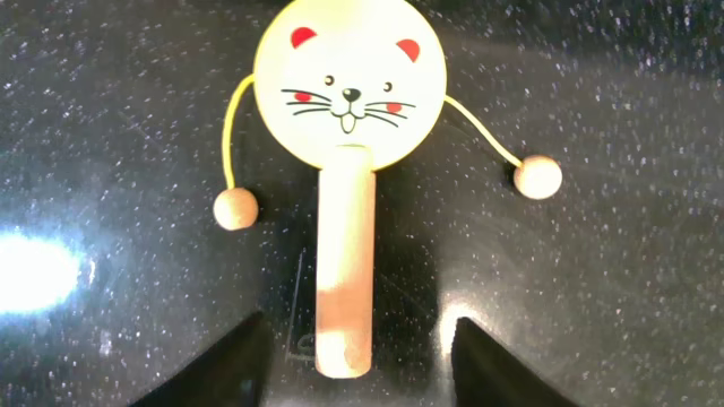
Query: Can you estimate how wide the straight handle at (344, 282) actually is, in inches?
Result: 0.5 inches
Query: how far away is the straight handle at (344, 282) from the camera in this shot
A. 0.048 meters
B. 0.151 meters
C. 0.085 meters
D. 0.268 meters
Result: C
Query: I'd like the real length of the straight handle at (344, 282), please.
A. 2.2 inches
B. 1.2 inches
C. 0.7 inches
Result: A
